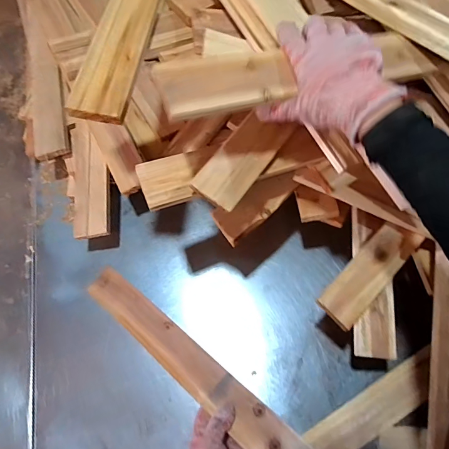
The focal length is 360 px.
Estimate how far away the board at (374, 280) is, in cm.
52.8
